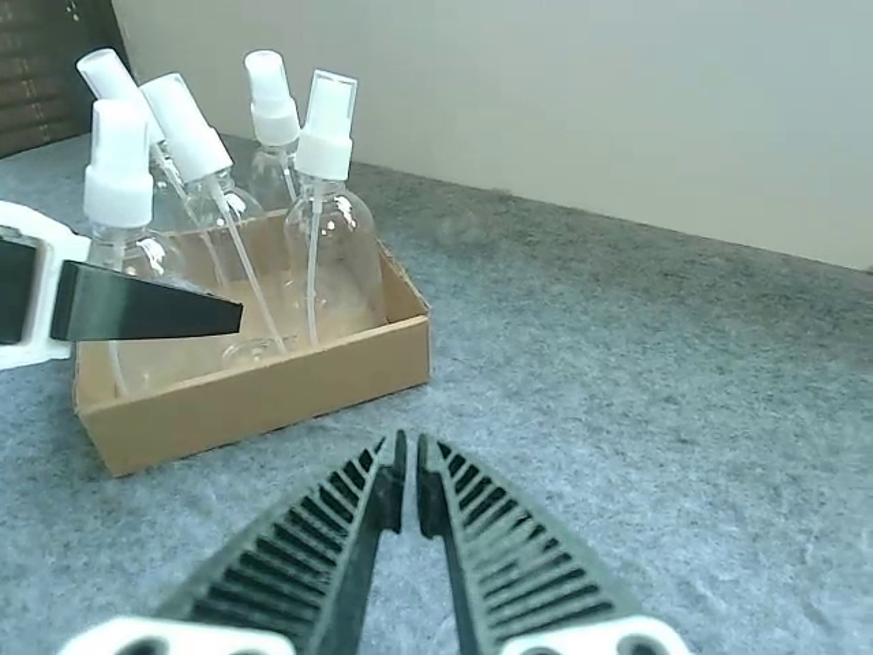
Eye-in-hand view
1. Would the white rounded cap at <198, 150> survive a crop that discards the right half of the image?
yes
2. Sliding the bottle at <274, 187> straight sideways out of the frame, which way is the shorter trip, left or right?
left
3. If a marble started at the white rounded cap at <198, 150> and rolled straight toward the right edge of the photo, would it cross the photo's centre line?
yes
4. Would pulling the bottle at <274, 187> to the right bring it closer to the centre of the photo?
yes
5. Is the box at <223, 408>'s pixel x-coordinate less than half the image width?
yes
